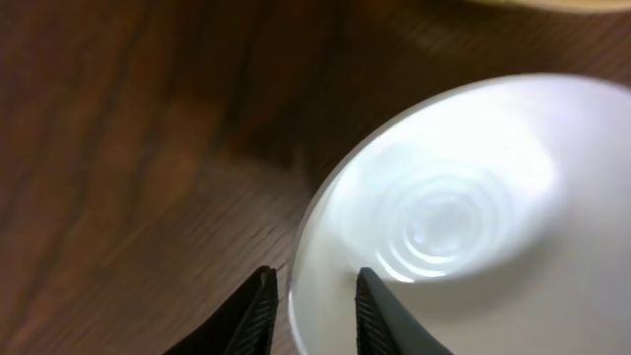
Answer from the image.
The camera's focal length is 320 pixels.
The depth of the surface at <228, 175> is 13.0 centimeters.
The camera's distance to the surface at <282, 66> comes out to 11.8 centimeters.
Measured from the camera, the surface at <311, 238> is 12.4 centimeters away.
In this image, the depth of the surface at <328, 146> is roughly 12.6 centimeters.
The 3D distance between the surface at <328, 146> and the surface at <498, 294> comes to 9.4 centimeters.
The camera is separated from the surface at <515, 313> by 13.1 centimeters.
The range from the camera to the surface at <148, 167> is 13.0 centimeters.
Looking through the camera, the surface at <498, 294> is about 13.2 centimeters away.
